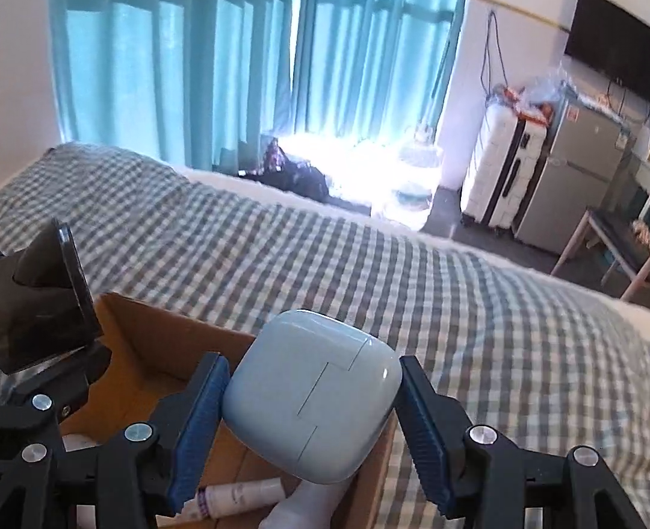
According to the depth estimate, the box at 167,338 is 0.25 m from the camera.
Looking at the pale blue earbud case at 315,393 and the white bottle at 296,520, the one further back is the white bottle.
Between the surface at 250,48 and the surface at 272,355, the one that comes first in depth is the surface at 272,355.
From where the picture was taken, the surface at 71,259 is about 0.12 m away.
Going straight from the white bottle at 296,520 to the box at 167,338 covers 0.16 m.
